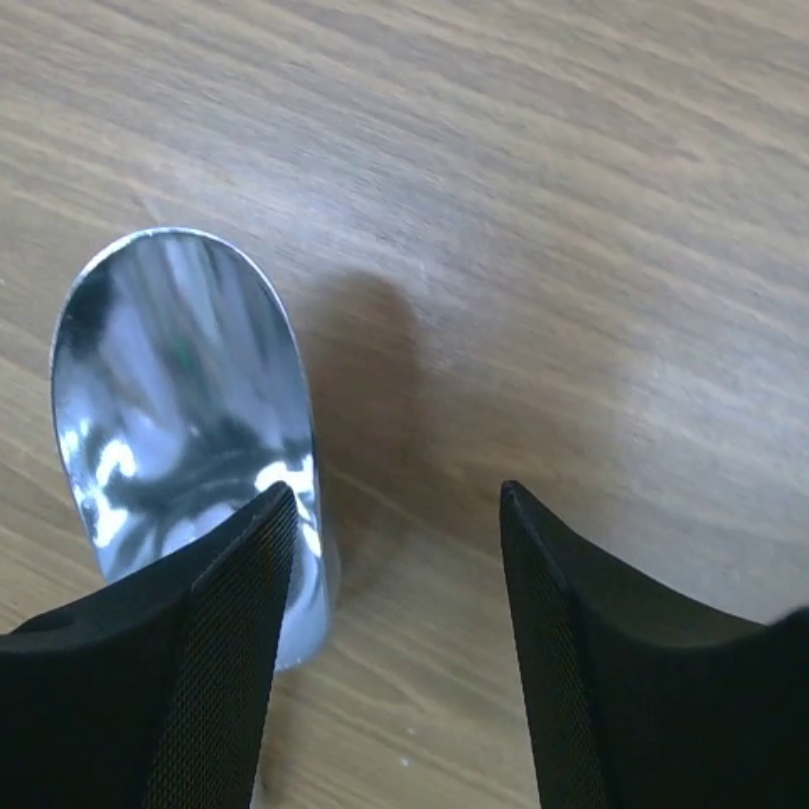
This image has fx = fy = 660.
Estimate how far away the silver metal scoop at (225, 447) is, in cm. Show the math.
Physical span: about 5.4 cm
Endpoints: (68, 475), (312, 433)
Apparent span = sqrt((312 - 68)^2 + (475 - 433)^2) = 248 px
Depth = focal length * physical span / apparent span = 660 * 5.4 / 248 = 14.4 cm
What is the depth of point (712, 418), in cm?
16.7
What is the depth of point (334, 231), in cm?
18.0
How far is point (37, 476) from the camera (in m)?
0.211
